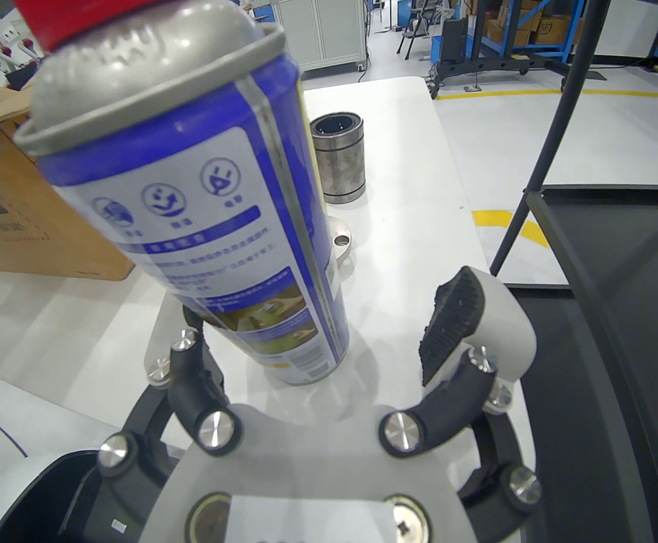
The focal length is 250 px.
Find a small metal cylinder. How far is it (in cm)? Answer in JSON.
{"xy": [336, 134], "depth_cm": 20.1}
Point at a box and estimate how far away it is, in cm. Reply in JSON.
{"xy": [53, 242], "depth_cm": 21.2}
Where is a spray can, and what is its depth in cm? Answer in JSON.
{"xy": [167, 123], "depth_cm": 4.1}
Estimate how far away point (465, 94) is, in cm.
187.3
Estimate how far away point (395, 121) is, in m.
0.341
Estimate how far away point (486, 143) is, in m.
1.392
